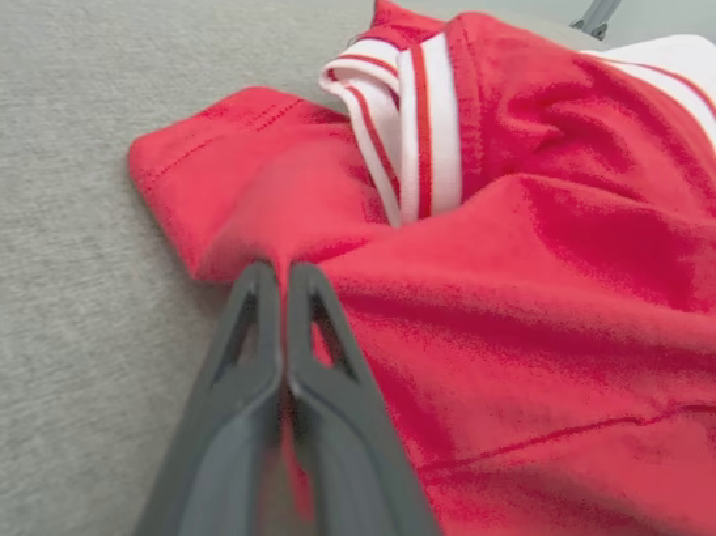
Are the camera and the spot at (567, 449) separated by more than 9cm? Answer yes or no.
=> yes
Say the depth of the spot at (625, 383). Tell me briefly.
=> 14.3cm from the camera.
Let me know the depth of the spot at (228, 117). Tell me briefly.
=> About 20.0cm.
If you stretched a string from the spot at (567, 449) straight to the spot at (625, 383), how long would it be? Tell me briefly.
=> Just about 2.0cm.
